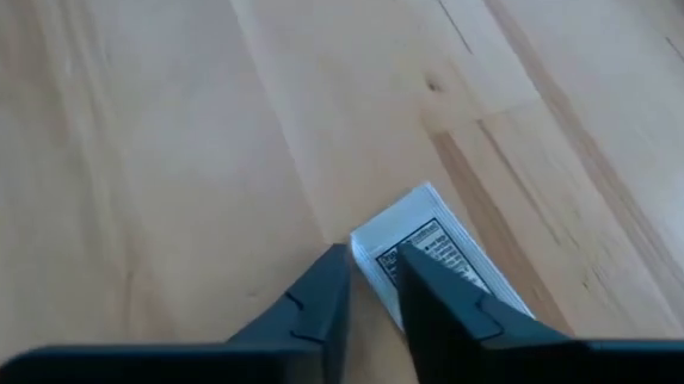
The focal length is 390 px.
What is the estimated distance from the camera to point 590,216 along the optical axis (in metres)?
0.102

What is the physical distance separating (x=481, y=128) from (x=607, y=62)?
0.158 feet

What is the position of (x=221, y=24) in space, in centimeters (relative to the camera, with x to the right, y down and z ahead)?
(-3.4, -4.8, 10.9)

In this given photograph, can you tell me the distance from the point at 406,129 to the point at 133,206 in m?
0.073

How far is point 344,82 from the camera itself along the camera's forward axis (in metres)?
0.106

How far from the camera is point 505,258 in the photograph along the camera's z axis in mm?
97

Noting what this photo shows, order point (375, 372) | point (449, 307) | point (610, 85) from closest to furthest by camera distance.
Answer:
1. point (449, 307)
2. point (375, 372)
3. point (610, 85)

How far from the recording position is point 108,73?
0.337 feet

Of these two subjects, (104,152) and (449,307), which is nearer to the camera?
(449,307)

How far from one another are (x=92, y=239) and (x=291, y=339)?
6.1 centimetres

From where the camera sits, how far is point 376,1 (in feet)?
0.377

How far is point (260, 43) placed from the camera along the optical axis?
4.27 inches

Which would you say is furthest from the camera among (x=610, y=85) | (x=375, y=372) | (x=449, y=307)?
(x=610, y=85)

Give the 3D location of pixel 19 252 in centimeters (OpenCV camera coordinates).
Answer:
(-7.7, 1.4, 9.0)

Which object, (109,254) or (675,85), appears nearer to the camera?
(109,254)

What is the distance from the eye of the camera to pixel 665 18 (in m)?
0.122

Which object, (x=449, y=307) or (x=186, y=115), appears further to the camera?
(x=186, y=115)

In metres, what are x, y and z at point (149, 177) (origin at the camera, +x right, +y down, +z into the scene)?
(-0.049, -0.004, 0.097)

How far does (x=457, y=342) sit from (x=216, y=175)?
0.068 meters

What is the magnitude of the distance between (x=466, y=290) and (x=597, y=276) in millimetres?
48

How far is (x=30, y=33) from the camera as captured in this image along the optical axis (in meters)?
0.104

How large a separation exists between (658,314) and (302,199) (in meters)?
0.095

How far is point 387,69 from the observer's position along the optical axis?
4.33 inches
